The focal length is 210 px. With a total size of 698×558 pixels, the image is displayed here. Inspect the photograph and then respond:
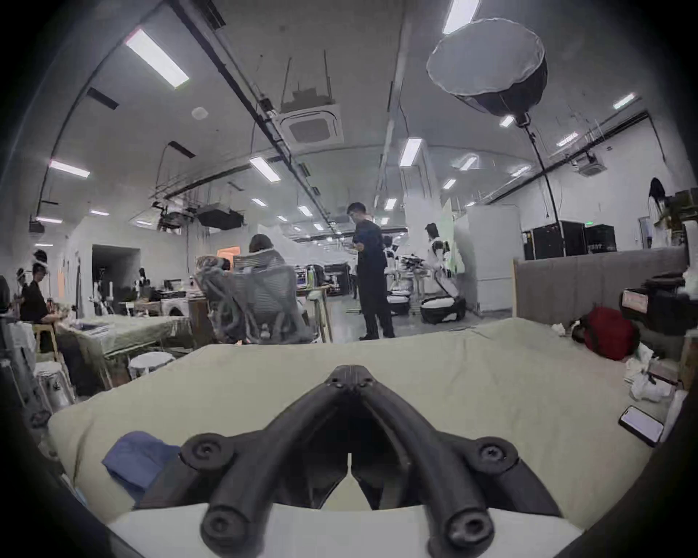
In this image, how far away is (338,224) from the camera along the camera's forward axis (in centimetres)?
820.1

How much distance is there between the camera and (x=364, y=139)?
5378mm

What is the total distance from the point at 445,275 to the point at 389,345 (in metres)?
2.457

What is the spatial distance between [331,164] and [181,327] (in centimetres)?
677.3

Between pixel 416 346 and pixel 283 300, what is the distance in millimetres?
804

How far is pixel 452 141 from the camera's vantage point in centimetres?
534.5

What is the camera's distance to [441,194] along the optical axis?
634.8cm

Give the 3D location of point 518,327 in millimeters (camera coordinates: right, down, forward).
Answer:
(899, 254, 844)

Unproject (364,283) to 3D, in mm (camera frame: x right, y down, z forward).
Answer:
(173, 43, 2427)

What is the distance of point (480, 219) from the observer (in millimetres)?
2811

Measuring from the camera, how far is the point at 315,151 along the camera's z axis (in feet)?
19.192

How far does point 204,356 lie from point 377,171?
24.891 ft

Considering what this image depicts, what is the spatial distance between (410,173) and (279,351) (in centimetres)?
657.8

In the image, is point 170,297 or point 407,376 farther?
point 170,297

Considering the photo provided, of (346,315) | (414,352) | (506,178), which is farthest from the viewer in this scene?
(506,178)

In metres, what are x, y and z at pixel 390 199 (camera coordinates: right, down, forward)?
(1.513, -2.958, 7.139)

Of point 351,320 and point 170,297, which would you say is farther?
point 351,320

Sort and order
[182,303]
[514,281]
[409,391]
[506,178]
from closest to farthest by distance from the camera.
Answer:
[409,391], [514,281], [182,303], [506,178]

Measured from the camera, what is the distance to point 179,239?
5713mm

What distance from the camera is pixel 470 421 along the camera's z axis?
34.5 cm

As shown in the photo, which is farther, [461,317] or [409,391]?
[461,317]

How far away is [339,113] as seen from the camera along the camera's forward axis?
2.449m

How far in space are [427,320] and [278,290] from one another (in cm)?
252.5
